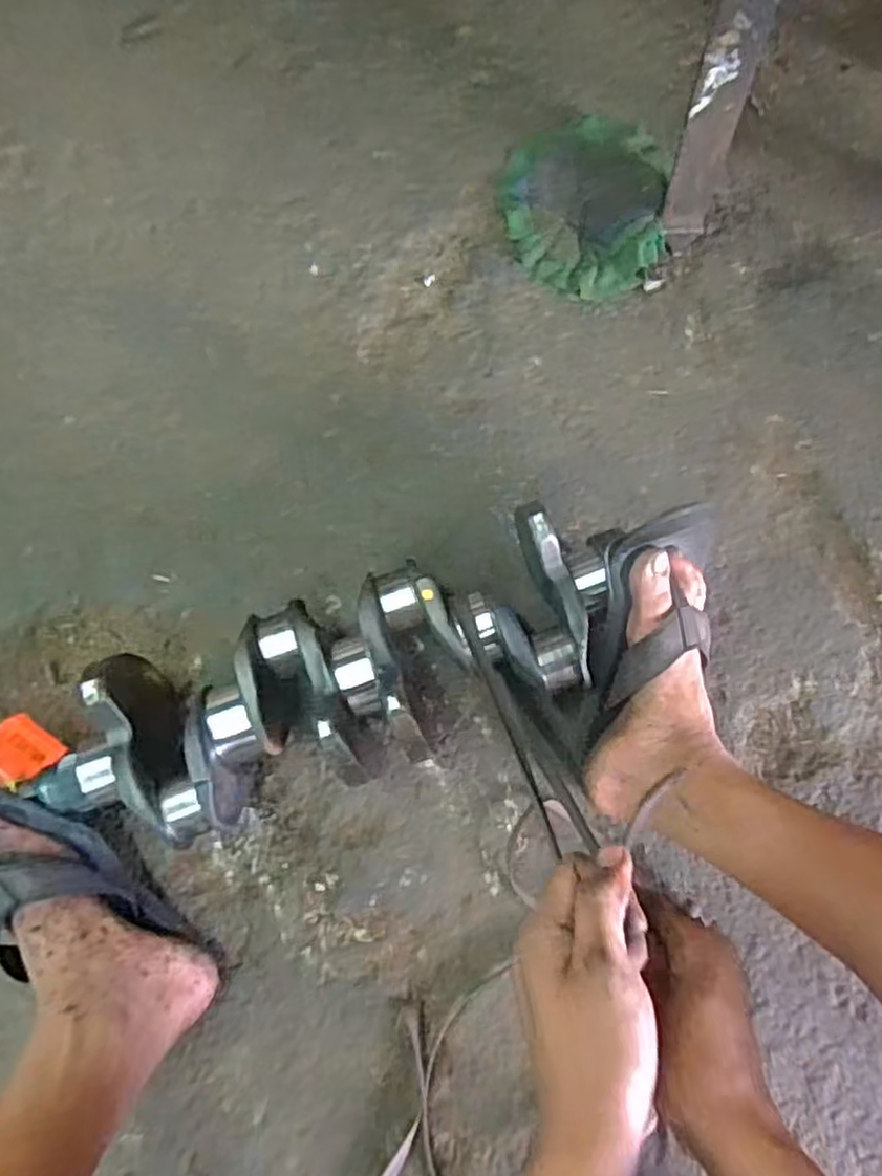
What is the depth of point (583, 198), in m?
0.776
